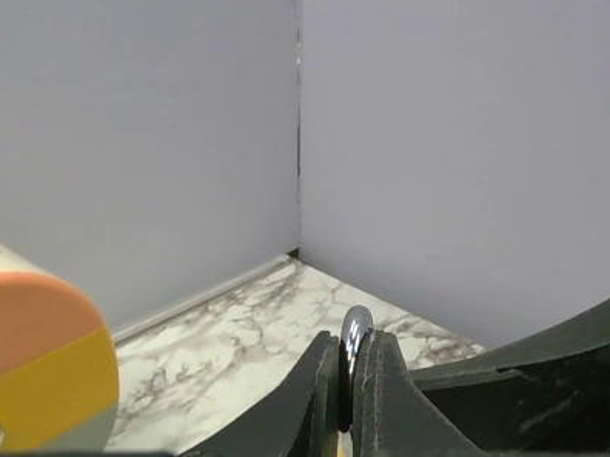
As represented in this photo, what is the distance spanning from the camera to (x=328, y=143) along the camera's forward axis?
3.088ft

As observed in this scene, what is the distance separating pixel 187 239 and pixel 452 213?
14.59 inches

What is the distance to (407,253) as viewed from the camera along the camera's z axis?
0.89 metres

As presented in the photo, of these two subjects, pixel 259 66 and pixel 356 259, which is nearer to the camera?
pixel 259 66

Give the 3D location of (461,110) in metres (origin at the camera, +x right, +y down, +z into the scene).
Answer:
(0.199, -0.151, 0.761)

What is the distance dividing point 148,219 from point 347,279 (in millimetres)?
342

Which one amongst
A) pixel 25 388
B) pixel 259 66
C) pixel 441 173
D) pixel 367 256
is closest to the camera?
pixel 25 388

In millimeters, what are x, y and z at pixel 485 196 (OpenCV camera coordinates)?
(236, -42, 771)

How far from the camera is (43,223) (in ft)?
2.34

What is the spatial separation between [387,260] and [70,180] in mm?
452

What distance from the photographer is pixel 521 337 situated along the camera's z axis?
0.79 metres

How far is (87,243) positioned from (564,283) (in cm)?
58.8

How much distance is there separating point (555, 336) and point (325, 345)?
4.00 inches

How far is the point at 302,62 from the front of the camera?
3.036 ft

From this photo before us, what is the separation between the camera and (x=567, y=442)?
0.21 meters

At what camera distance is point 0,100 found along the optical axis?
645 mm

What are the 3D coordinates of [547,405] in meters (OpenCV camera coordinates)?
(0.084, 0.062, 0.198)

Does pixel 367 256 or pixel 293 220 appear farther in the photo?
pixel 293 220

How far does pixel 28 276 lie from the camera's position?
1.552 feet

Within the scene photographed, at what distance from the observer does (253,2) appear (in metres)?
0.83

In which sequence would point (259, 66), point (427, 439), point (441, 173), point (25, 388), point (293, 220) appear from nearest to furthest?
point (427, 439) → point (25, 388) → point (441, 173) → point (259, 66) → point (293, 220)

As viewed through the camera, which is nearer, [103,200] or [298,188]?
[103,200]

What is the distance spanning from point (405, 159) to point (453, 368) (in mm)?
673
